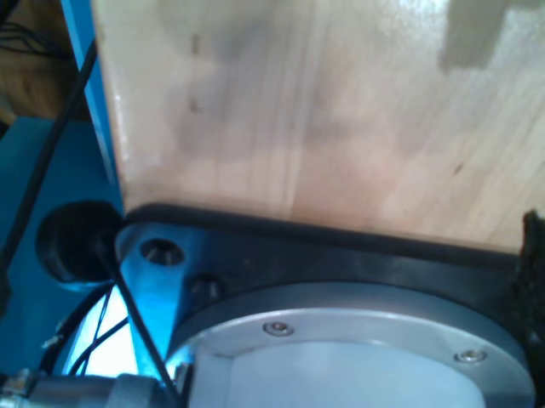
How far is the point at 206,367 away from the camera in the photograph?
0.497ft

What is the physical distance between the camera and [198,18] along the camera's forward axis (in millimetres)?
90

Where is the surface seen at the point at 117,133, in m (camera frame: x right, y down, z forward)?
(-0.032, -0.016, 0.111)

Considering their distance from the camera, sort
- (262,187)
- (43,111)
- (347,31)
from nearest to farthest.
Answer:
(347,31)
(262,187)
(43,111)

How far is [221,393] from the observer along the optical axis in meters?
0.145

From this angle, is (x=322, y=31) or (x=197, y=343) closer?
(x=322, y=31)

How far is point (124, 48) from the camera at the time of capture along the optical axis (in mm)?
95

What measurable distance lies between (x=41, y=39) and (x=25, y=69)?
83 millimetres

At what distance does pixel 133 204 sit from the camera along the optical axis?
128 millimetres

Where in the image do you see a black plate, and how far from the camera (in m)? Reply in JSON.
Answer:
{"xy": [341, 262], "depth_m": 0.128}

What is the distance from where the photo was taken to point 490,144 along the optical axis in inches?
4.09

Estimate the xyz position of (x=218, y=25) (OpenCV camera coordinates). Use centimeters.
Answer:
(-0.9, -3.2, 9.0)

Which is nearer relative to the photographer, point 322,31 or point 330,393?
point 322,31

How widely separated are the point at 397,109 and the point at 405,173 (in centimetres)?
1.7

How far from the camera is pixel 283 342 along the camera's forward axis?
0.144 meters

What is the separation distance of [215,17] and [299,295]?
7.3 cm

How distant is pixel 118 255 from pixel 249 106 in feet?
0.197

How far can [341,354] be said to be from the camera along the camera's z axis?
0.452ft
